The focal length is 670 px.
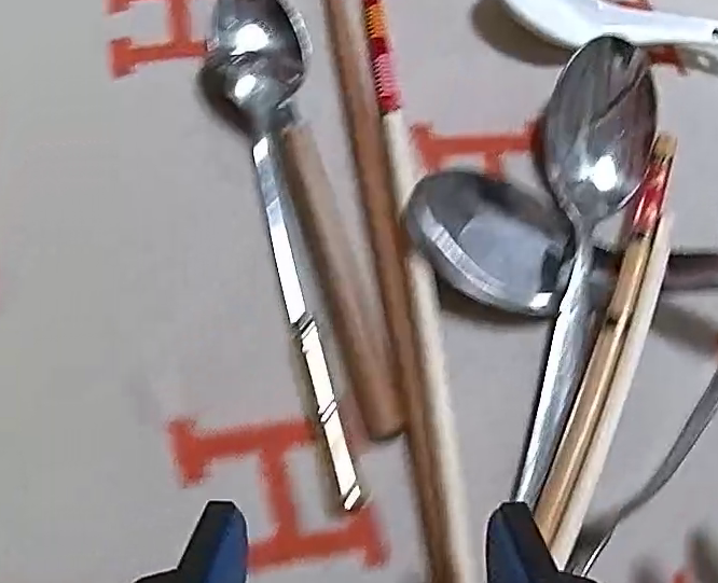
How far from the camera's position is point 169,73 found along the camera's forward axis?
7.61 inches

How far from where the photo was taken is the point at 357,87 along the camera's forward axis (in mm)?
202

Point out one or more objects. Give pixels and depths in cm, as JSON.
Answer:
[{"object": "red-patterned chopstick", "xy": [400, 185], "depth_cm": 18.7}, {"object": "small metal spoon", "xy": [260, 56], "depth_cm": 19.2}, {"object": "white ceramic soup spoon", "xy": [578, 8], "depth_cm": 23.0}, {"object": "orange-and-beige blanket", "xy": [17, 379], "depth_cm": 15.4}, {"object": "large metal spoon", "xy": [599, 132], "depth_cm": 19.6}, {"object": "curved metal handle", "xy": [696, 422], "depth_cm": 19.0}]

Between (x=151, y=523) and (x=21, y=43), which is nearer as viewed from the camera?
(x=151, y=523)

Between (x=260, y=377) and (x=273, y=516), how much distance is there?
0.117 feet

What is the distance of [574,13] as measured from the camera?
0.227 m

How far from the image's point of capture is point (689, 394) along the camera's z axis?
0.632 feet

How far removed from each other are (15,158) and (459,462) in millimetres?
153

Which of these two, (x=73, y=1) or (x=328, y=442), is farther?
(x=73, y=1)

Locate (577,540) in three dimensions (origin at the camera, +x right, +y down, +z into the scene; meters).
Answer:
(0.061, 0.068, 0.169)

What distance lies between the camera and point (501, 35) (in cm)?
22.7

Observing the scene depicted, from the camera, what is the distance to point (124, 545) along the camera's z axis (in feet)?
0.479

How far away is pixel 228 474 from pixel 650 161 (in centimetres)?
16.1

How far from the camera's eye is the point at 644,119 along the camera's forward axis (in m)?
0.199

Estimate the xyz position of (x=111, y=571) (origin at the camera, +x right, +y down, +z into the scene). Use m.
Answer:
(-0.061, 0.067, 0.143)

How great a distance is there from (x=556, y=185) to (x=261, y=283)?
9.6 cm

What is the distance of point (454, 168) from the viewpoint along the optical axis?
188mm
